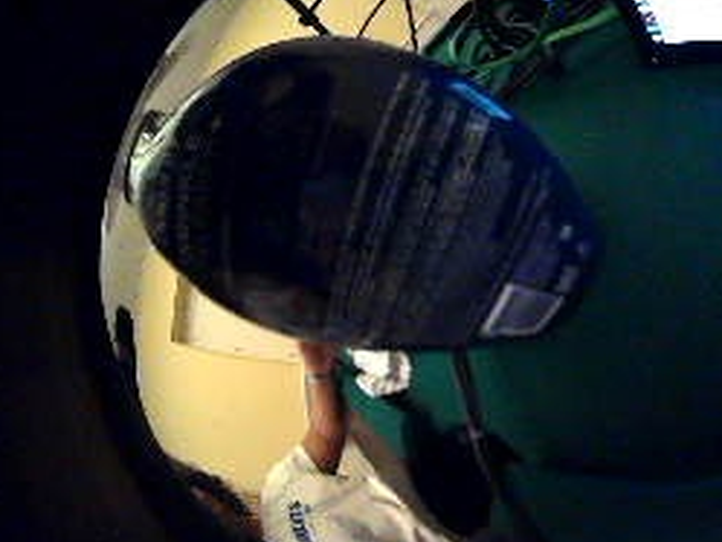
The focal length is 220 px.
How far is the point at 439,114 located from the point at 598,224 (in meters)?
0.113

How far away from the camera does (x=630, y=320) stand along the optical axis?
4.8 cm

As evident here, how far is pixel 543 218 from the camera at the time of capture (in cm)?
5.8

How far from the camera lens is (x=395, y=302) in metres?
0.071

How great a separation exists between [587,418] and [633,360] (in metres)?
0.043

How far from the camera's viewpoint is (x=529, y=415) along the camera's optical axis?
98 mm

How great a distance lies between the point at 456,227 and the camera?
61 millimetres

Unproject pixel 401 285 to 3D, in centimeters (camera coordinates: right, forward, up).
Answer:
(1.2, 6.8, -0.5)

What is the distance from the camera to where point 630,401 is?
0.039 metres

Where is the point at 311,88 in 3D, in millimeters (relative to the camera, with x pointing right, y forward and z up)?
(-16, 44, 42)

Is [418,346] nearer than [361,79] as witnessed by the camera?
No

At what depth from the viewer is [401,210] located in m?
0.058

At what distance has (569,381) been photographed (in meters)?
0.077

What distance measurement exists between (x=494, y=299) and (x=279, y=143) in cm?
8.7

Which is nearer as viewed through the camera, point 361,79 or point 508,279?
point 361,79

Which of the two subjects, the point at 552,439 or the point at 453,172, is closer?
the point at 453,172

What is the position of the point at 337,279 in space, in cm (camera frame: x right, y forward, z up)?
(-0.7, 6.6, -0.2)

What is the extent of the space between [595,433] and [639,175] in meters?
0.150

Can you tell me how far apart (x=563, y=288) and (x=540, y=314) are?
17 mm

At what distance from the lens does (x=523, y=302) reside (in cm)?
7.5

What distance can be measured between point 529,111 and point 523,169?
0.163 metres
